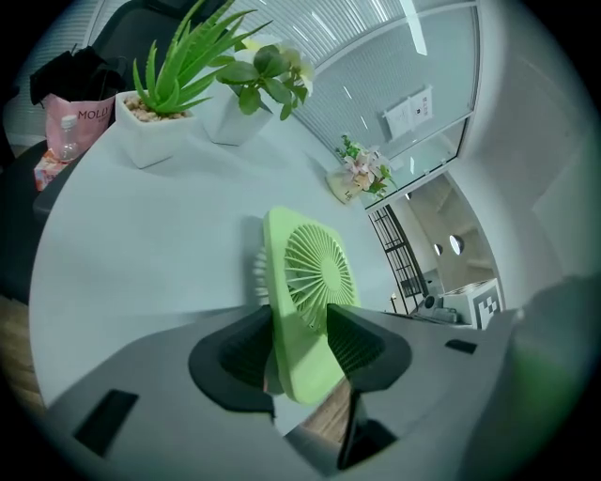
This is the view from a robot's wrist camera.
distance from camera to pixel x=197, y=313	0.072 m.
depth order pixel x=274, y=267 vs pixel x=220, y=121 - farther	Pixel x=220, y=121.
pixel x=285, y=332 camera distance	0.083 m.
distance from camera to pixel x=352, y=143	0.346 m.
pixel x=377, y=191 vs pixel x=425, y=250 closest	Pixel x=377, y=191.
